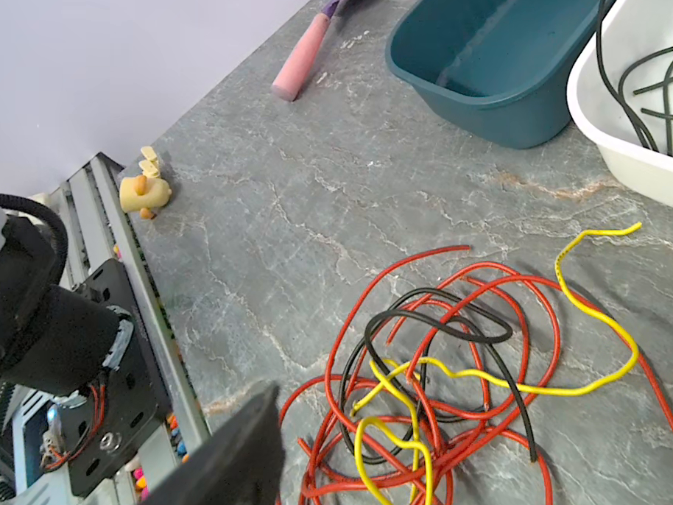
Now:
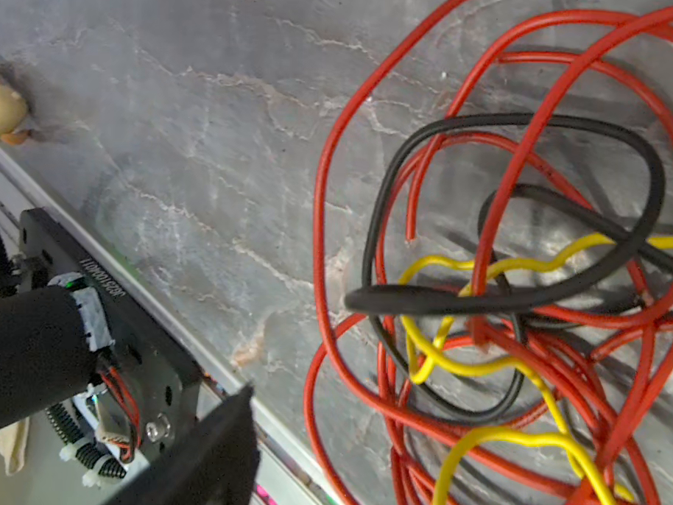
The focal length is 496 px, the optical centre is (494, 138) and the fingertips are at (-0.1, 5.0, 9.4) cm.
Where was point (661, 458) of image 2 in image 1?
out of view
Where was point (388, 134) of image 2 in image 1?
[397, 296]
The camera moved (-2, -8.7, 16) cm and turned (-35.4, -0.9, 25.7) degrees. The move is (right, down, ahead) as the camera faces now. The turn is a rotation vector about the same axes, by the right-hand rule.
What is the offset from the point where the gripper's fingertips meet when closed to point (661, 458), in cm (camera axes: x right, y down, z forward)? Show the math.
Same point in image 1: out of view, so can't triangulate
Depth ≈ 13.7 cm
Right of the camera ≈ 4.6 cm
Down from the camera ≈ 8.3 cm
Offset = (right, down, depth) - fingertips = (4.6, 8.3, 13.7) - (-0.1, 5.0, 9.4) = (4.7, 3.3, 4.3) cm
Is that point where the fingertips would close? no
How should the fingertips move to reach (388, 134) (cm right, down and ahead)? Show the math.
Same point in image 1: (397, 296)
Lens distortion: small, but non-square pixels can throw off triangulation
Depth ≈ 17.6 cm
Right of the camera = (x - centre x) × depth / focal length = (388 - 494) × 17.6 / 496 = -3.8 cm
Down from the camera = (y - centre y) × depth / focal length = (134 - 138) × 17.6 / 496 = -0.1 cm
Offset = (right, down, depth) - fingertips = (-3.8, -0.1, 17.6) - (-0.1, 5.0, 9.4) = (-3.7, -5.1, 8.2) cm
Is that point where the fingertips would close? no
